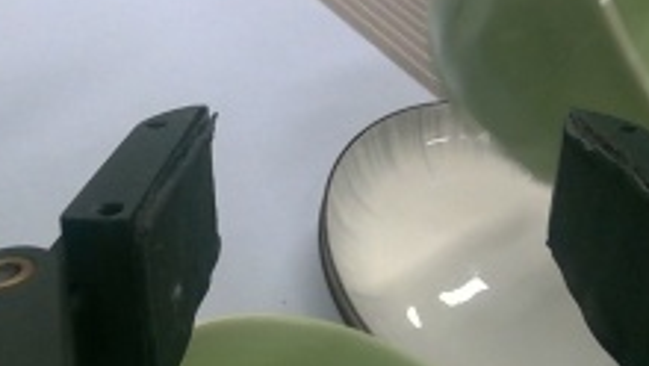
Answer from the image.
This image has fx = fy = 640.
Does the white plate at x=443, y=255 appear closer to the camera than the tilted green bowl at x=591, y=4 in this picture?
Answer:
no
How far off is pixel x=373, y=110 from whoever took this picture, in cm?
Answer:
about 37.5 cm
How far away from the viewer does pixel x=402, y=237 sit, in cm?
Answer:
about 29.1 cm
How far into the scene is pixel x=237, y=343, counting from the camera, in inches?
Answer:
about 7.0 in
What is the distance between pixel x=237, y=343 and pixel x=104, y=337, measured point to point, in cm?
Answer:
about 10.2 cm
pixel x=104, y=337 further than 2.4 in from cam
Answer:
yes
